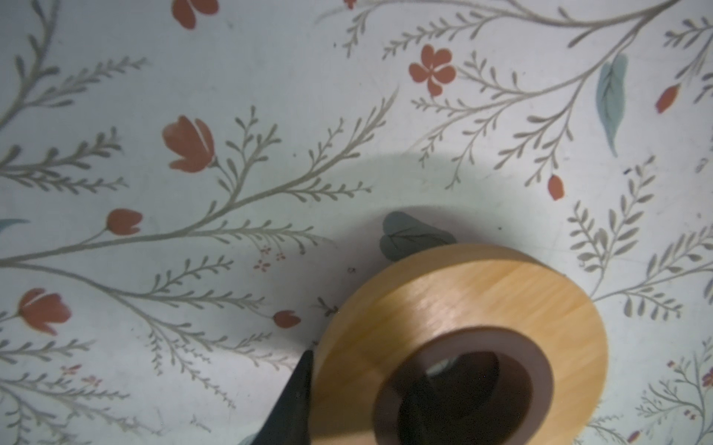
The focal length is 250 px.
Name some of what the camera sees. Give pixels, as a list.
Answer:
- wooden ring (463, 304)

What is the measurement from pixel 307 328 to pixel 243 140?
68 millimetres

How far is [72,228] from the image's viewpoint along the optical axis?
0.263 feet

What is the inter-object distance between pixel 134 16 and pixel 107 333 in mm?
97

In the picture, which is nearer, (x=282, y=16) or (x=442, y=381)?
(x=282, y=16)

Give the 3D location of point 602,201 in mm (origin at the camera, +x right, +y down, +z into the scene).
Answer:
(100, -8, 101)

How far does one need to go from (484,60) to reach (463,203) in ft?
0.149

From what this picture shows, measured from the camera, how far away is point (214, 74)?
75mm

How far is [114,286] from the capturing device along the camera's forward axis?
3.39 inches

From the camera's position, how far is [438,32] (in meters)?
0.080

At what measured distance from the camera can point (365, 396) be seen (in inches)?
2.93

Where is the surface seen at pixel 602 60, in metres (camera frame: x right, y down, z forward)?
(0.086, -0.053, 0.088)

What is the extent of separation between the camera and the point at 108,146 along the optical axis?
0.076 meters

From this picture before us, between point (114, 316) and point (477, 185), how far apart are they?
0.453 ft

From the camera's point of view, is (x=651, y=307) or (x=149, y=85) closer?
(x=149, y=85)

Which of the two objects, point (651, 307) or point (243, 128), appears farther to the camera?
point (651, 307)

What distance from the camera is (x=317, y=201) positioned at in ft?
0.287

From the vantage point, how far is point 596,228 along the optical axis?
104 millimetres
